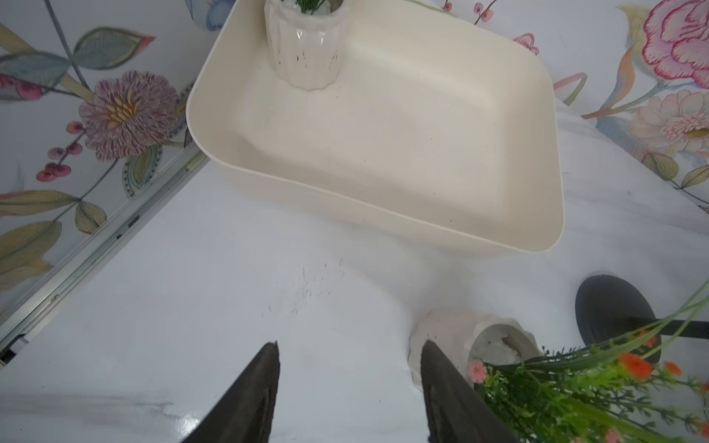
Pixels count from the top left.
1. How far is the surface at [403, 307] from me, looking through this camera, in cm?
around 26.6 cm
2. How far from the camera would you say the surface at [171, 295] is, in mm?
around 223 mm
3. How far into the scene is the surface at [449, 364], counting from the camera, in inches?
around 3.1 in
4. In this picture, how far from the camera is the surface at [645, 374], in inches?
around 5.6 in
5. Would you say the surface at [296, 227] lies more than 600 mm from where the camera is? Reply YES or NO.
NO
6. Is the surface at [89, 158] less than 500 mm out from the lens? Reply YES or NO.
YES
